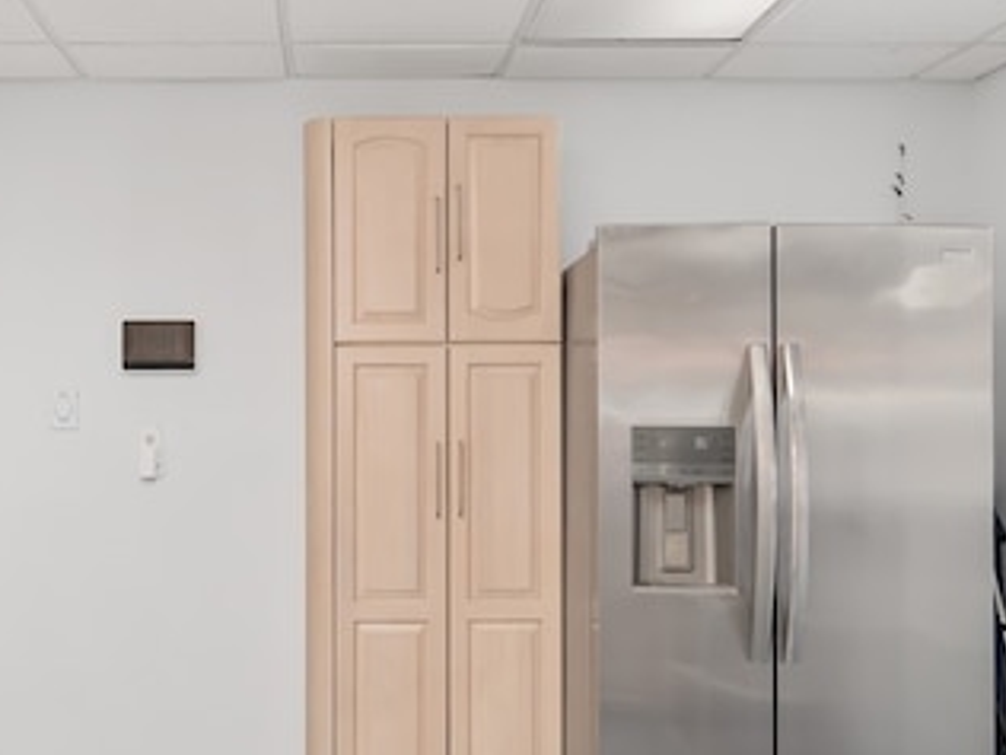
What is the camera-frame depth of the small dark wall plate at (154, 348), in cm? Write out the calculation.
Edge pixels: (121, 345), (195, 345)
Real size across the line of sight ≈ 22.7 cm
Size in pixels = 195 − 121 = 74 px
Focal length ≈ 1230 px
Distance = focal length × real size / size in pixels = 1230 × 22.7 / 74 = 377.3 cm
